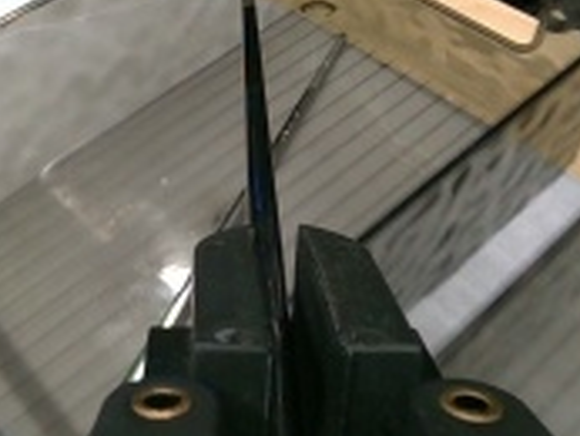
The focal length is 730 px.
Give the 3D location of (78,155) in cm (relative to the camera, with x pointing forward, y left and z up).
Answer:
(30.6, 9.1, 2.7)

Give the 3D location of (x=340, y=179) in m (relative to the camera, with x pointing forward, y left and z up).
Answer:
(0.297, -0.019, 0.015)

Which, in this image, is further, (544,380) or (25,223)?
(25,223)

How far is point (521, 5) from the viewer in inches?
11.88

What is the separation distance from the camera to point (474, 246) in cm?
26.9

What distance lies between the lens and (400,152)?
30.5cm

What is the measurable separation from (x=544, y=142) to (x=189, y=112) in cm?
14.6

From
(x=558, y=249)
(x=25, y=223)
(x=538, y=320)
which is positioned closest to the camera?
(x=558, y=249)

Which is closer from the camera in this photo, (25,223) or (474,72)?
(25,223)

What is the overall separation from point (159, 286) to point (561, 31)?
175 mm

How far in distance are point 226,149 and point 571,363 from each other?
0.15 meters

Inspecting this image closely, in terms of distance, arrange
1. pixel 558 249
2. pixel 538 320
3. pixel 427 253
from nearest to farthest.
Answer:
pixel 558 249
pixel 427 253
pixel 538 320

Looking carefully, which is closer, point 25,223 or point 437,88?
point 25,223

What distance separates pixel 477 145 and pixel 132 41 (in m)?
0.16

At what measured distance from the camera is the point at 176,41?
1.041 ft

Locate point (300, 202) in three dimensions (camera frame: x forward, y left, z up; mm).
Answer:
(290, -3, 6)

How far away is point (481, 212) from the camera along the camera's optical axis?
0.824 ft

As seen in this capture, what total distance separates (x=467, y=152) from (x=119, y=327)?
0.437ft

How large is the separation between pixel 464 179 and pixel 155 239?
0.397 feet

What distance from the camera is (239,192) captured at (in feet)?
0.96

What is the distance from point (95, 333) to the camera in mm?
256

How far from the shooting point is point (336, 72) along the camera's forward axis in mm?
336

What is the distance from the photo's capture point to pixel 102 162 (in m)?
0.30
